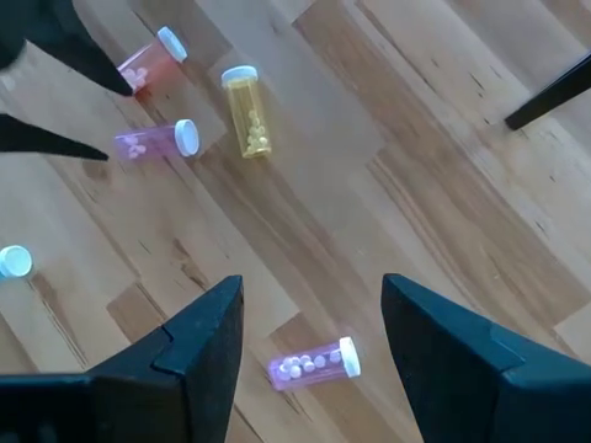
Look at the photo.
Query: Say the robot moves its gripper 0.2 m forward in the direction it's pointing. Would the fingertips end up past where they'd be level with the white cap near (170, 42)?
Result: No
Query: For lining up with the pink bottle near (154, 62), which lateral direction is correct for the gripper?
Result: left
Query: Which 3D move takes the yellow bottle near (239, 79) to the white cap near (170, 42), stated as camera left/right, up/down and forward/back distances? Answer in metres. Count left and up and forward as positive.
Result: (+0.057, +0.036, +0.017)
